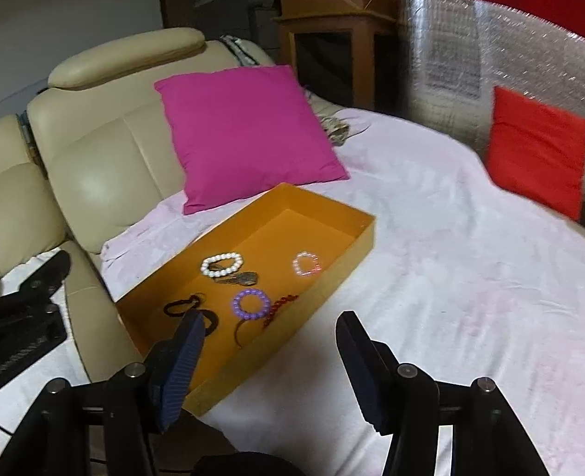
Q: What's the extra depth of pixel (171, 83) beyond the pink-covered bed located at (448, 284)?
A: 203 millimetres
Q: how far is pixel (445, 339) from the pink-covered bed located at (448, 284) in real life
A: 102 millimetres
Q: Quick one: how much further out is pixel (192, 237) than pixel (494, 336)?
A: 216 millimetres
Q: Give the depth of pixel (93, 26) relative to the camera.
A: 2351 millimetres
